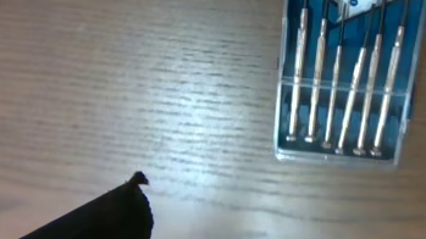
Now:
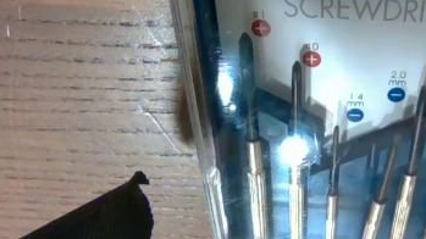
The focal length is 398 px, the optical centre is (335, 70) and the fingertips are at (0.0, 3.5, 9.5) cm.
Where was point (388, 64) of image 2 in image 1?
out of view
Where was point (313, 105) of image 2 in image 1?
out of view
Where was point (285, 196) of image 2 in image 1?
[315, 45]
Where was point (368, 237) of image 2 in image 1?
[358, 67]
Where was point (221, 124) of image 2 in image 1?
out of view
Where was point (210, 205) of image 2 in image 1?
[281, 44]
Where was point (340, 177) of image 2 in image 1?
[344, 35]
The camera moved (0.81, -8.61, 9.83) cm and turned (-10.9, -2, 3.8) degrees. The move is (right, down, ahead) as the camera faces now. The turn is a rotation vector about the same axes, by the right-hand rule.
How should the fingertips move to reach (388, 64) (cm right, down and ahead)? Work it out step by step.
Match in image 1: out of view, so can't triangulate
Estimated depth ≈ 9.0 cm
Right of the camera = (x - centre x) × depth / focal length = (388 - 335) × 9.0 / 398 = 1.2 cm
Down from the camera = (y - centre y) × depth / focal length = (64 - 70) × 9.0 / 398 = -0.1 cm
From the fingertips = (right, down, depth) - fingertips = (1.2, -0.1, 9.0) - (0.0, 3.5, 9.5) = (1.2, -3.6, -0.5) cm
Would closing now pinch that exact spot? no
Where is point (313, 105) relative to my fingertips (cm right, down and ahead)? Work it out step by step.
Match in image 1: out of view, so can't triangulate
Estimated depth ≈ 9.6 cm
Right of the camera = (x - centre x) × depth / focal length = (313 - 335) × 9.6 / 398 = -0.5 cm
Down from the camera = (y - centre y) × depth / focal length = (105 - 70) × 9.6 / 398 = 0.8 cm
From the fingertips = (right, down, depth) - fingertips = (-0.5, 0.8, 9.6) - (0.0, 3.5, 9.5) = (-0.5, -2.7, 0.1) cm
Would closing now pinch that exact spot? no
